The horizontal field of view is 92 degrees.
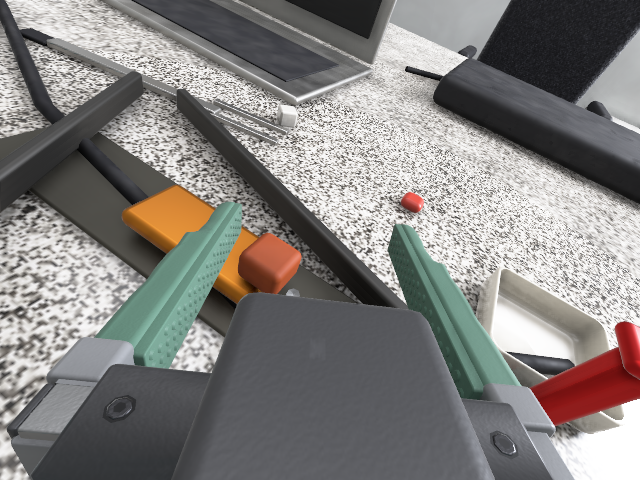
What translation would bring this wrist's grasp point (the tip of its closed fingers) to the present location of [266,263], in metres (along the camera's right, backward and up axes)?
(-0.029, -0.011, -0.020)

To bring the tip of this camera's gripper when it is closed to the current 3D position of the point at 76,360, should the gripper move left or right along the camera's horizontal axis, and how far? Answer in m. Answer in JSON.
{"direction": "left", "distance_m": 0.051}

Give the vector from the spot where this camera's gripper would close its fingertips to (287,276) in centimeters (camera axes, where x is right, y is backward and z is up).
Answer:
(-1.8, -1.8, -2.9)

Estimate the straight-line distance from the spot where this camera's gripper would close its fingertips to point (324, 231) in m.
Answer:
0.074

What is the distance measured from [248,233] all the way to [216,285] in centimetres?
4.6

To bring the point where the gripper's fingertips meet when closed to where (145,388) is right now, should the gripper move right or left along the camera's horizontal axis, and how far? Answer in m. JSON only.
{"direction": "left", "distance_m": 0.030}

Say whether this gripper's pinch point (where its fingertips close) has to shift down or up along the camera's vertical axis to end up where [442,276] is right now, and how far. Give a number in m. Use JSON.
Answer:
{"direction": "down", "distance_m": 0.021}

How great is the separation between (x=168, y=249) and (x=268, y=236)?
0.065 metres

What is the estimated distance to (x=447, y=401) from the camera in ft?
0.121

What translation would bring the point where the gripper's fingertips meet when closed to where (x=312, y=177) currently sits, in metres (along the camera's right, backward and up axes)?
(-0.007, -0.169, 0.061)

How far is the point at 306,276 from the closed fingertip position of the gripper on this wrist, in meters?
0.077

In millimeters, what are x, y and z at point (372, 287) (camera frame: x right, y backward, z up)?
(37, -218, -33)

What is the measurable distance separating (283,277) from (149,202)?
113mm

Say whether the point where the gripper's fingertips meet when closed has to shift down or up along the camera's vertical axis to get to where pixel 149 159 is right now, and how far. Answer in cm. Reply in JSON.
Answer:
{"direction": "up", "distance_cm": 6.7}

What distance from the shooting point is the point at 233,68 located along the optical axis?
0.460m

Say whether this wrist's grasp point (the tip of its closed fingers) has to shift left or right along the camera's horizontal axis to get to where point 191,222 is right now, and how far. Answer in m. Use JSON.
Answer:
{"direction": "left", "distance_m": 0.086}

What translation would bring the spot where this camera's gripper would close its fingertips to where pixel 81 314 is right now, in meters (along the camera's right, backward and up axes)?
(-0.136, -0.011, -0.050)

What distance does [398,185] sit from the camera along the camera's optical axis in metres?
0.376

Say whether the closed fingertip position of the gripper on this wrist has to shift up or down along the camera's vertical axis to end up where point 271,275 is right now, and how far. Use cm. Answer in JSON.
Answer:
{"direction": "down", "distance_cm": 2.7}

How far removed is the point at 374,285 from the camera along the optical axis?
218 millimetres
